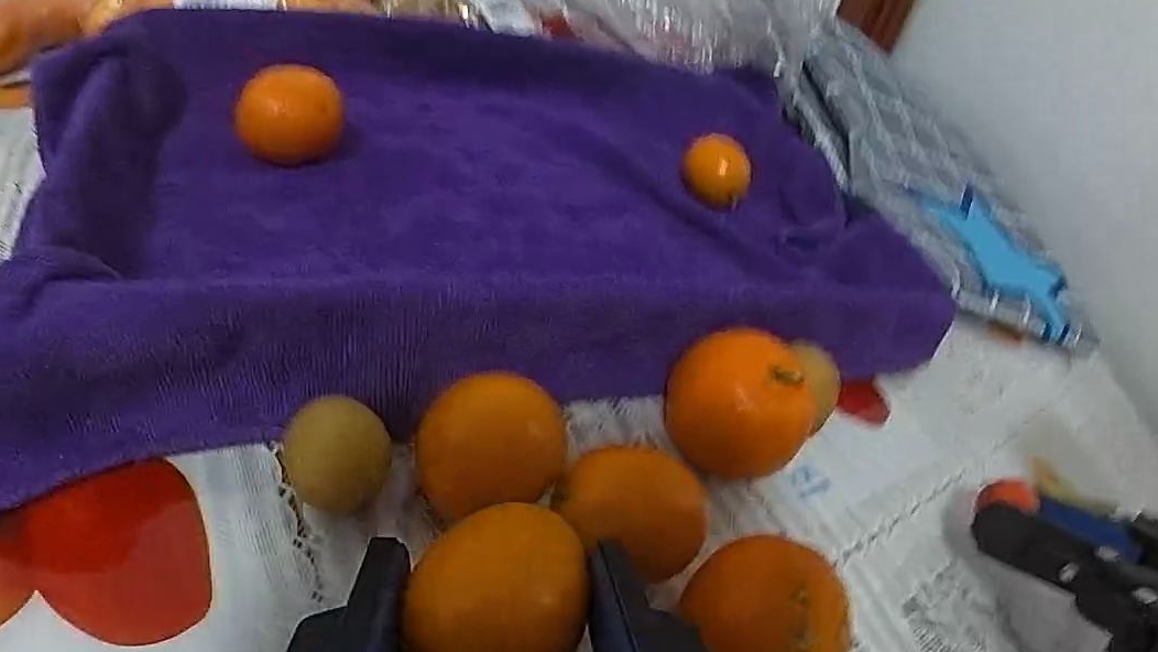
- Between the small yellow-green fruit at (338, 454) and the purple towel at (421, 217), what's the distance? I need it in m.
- 0.116 m
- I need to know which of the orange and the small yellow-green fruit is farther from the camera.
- the small yellow-green fruit
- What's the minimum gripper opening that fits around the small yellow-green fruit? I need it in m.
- 0.024 m
